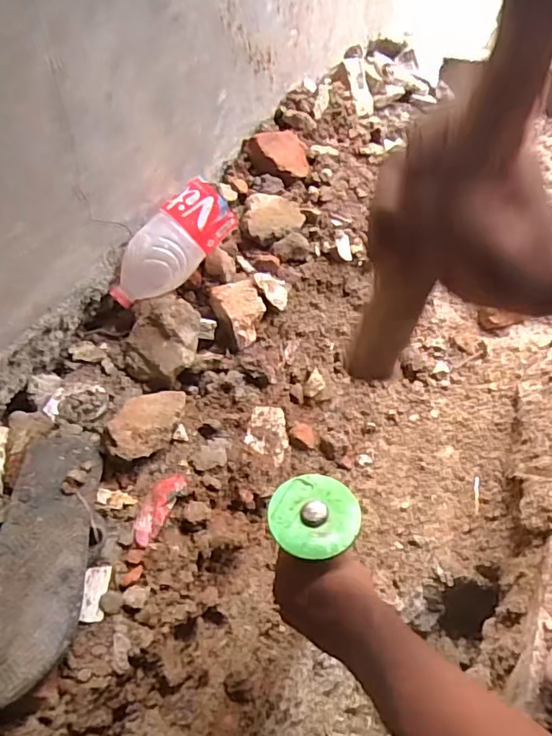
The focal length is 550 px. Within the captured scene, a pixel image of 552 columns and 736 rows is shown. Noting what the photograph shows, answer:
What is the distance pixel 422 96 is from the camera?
1.30m

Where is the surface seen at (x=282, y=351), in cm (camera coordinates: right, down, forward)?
(0.9, -2.4, 81.5)

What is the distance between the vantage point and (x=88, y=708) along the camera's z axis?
49.7 centimetres

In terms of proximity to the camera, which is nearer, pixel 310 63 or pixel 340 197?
pixel 340 197

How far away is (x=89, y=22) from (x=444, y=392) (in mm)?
687

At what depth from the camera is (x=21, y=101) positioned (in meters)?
0.54

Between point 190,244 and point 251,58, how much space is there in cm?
37.8

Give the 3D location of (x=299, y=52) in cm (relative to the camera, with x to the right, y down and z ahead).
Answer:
(4.5, -61.2, 106.6)

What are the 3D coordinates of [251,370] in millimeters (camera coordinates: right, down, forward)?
(-33, 3, 729)

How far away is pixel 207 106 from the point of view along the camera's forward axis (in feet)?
2.78

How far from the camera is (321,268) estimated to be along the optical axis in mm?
882

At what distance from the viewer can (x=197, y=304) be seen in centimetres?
82.8

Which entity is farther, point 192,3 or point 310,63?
point 310,63

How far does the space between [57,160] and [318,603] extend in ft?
1.72

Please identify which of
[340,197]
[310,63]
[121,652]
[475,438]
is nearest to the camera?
[121,652]

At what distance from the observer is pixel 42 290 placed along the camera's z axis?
0.64 m

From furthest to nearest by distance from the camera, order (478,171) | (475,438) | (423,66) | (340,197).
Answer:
1. (423,66)
2. (340,197)
3. (475,438)
4. (478,171)

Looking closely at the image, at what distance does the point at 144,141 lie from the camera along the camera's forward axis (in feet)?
2.39

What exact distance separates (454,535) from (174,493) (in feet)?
1.20

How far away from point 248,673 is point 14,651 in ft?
0.80

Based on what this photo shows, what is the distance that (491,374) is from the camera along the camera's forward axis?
2.968ft

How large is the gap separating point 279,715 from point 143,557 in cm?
24.0
